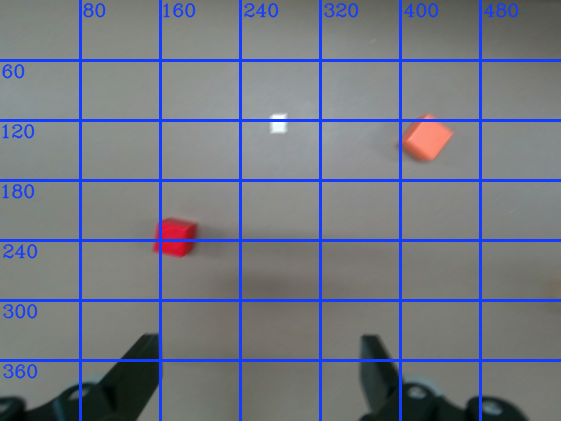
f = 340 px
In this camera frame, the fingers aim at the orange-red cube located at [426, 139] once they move up.
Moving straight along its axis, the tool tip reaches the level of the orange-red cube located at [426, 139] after 350mm.
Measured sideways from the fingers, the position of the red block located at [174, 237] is 160mm left.
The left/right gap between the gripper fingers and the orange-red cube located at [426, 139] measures 221mm right.
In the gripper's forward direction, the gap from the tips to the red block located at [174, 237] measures 369mm.
